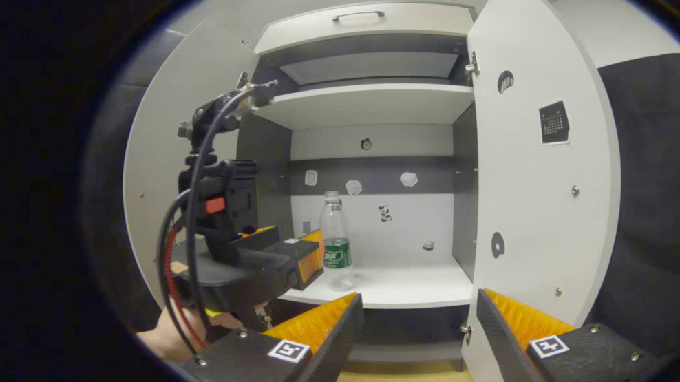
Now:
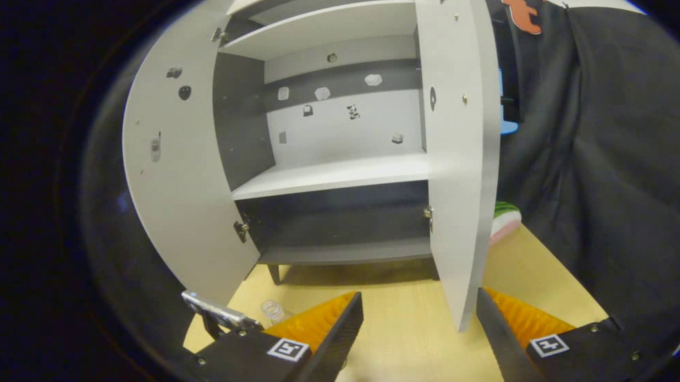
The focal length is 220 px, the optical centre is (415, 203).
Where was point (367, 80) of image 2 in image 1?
[402, 178]
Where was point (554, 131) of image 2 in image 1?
hidden
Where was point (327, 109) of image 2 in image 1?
[357, 207]
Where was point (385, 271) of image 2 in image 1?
[405, 371]
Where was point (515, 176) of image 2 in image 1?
hidden
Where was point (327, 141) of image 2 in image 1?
[355, 240]
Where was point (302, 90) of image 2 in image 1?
[332, 178]
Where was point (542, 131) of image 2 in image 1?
hidden
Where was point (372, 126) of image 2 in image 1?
[403, 231]
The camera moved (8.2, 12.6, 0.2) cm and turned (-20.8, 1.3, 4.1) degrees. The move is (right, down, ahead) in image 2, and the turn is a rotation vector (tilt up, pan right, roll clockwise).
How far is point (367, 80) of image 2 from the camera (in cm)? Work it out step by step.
In image 1: (402, 178)
Lens distortion: too large to triangulate
Depth ≈ 55.0 cm
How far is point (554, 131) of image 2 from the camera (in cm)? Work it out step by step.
In image 1: hidden, so can't triangulate
Depth ≈ 72.9 cm
